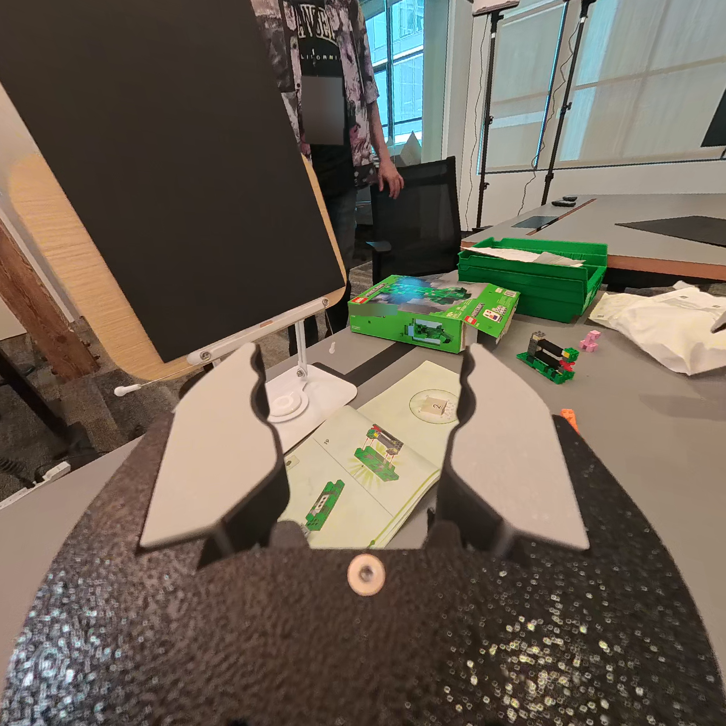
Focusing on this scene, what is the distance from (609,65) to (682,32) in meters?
0.488

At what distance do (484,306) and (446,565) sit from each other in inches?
25.19

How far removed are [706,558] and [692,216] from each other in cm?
127.3

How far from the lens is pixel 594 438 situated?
0.415 meters

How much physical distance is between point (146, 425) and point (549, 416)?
1.859 m

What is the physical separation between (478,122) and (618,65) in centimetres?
133.8

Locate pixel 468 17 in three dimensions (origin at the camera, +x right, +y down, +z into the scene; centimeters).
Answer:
(113.5, -372.4, 328.4)

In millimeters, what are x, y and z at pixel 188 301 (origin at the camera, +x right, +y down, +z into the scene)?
(-202, -71, 354)

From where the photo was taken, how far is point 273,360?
193.0 cm

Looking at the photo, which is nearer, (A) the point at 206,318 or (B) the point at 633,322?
(A) the point at 206,318

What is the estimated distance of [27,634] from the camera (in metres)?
0.046

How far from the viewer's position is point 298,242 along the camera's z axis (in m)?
0.447

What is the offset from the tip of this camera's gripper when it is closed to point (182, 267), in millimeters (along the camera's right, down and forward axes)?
(-207, -101, 205)

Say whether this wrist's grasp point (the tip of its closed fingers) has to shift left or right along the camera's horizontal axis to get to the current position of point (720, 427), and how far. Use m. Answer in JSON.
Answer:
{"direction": "right", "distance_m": 0.482}

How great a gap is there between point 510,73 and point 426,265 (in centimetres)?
353.3

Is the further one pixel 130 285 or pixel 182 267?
pixel 182 267

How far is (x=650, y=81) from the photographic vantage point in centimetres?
280.8

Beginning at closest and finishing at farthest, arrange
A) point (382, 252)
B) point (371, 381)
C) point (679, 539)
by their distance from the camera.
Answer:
point (679, 539) < point (371, 381) < point (382, 252)

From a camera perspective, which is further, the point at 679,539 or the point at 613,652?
the point at 679,539

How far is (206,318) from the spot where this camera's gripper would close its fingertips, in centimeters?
29.6

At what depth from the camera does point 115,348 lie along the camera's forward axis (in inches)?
12.43

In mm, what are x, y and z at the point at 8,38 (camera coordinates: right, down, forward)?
(-297, -271, 255)

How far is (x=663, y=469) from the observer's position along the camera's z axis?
1.211 ft

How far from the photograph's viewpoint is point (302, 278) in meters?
0.453

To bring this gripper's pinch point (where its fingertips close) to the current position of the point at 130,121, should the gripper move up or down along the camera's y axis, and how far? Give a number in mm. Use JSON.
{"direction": "up", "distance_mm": 238}

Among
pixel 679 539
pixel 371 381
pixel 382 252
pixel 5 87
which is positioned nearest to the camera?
pixel 5 87

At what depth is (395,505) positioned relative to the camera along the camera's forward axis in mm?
352
